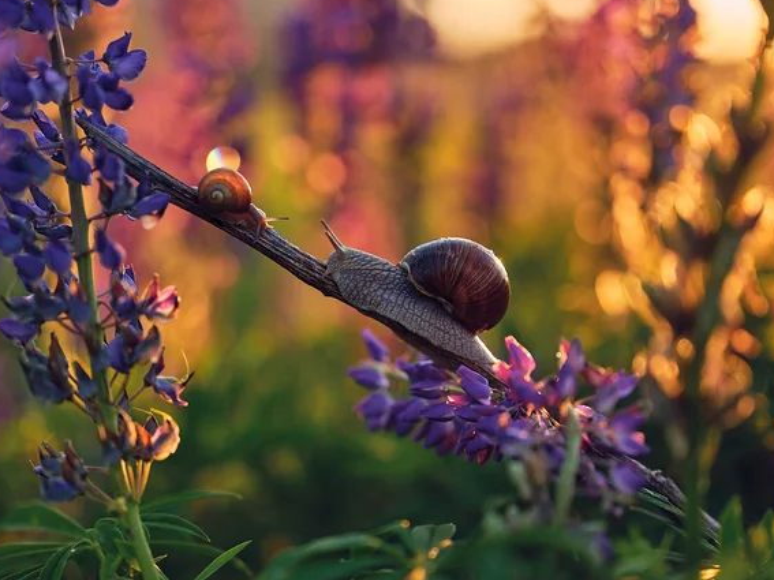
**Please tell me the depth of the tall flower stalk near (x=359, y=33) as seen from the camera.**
46.7 in

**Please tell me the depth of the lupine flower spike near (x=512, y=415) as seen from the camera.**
17.9 in

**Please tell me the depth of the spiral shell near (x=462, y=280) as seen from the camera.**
20.1 in

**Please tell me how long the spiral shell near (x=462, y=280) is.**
1.4 in

